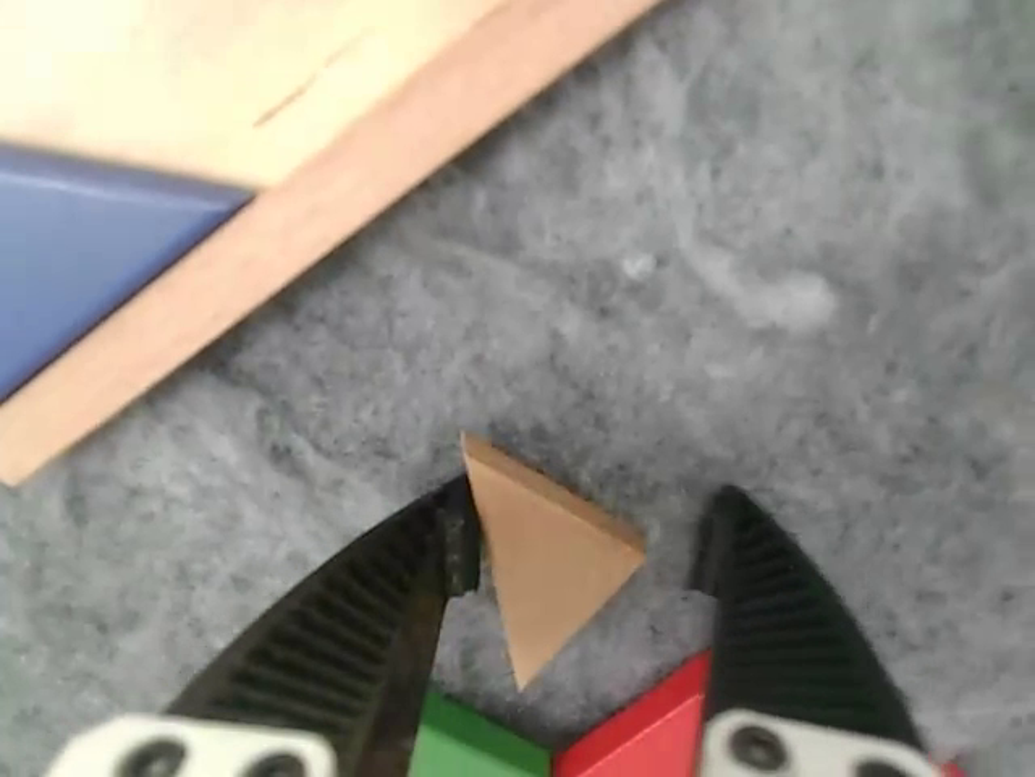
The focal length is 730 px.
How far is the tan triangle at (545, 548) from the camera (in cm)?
11.9
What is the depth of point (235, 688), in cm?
8.2
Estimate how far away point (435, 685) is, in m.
0.137
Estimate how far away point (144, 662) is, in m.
0.134
